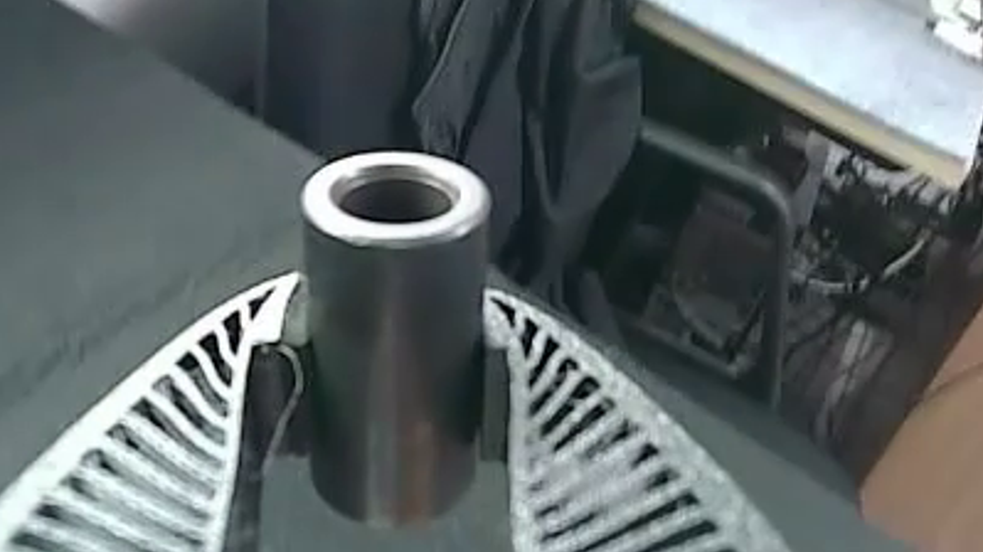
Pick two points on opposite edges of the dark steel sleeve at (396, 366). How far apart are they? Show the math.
True span ~ 4.1 cm
Opposite edges: (396, 154), (396, 523)
Span in pixels = 523 - 154 = 369 px
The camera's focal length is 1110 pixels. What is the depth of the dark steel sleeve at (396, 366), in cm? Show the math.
Distance from the camera = focal length * true span / span in pixels = 1110 * 4.1 / 369 = 12.3 cm
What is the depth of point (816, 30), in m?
1.184
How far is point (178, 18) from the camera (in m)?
0.919
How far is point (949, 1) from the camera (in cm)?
134.8
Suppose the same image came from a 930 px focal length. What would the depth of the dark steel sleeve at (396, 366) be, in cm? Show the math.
Distance from the camera = focal length * true span / span in pixels = 930 * 4.1 / 369 = 10.3 cm
